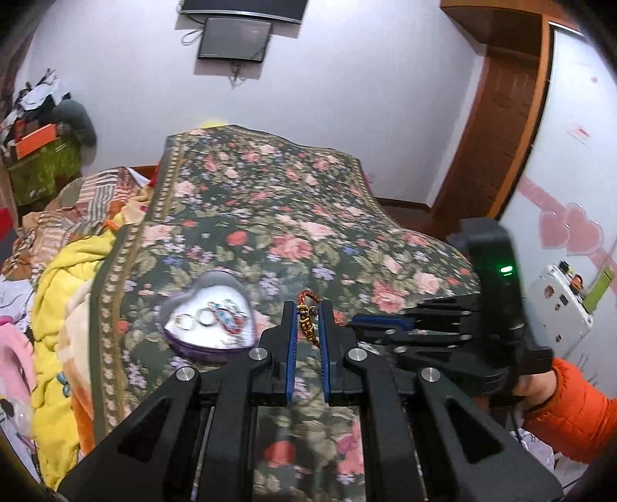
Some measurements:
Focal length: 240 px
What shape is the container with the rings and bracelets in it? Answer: It is heart-shaped.
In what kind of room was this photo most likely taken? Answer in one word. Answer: Bedroom
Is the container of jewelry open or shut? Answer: It is open.
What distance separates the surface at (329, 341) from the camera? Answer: Close to 0.09 meters.
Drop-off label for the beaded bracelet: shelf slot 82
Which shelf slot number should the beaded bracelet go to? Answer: Slot 82
